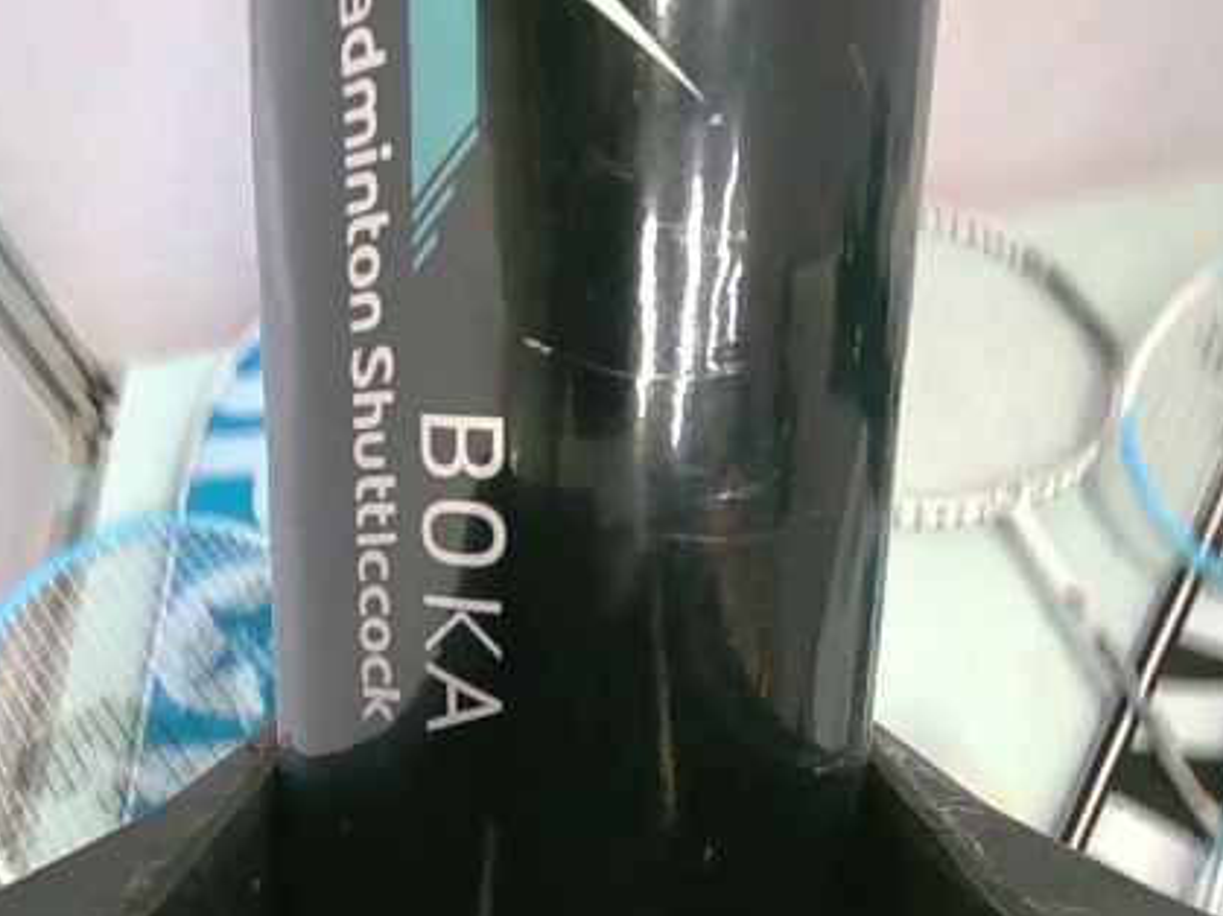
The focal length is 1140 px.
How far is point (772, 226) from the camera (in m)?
0.093
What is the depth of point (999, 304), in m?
0.619
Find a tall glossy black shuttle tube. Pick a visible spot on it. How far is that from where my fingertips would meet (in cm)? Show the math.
Where the fingertips would meet: at (582, 748), depth: about 14.9 cm
Tall glossy black shuttle tube: at (591, 153), depth: about 8.9 cm
Forward = object depth - fingertip depth = 8.9 - 14.9 = -6.0 cm
Right of the fingertips: about 0.1 cm
Down from the fingertips: about -5.3 cm
Straight-line distance = sqrt(forward^2 + right^2 + down^2) = sqrt((-6.0)^2 + 0.1^2 + (-5.3)^2) = 8.0 cm
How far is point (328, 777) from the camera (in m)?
0.110
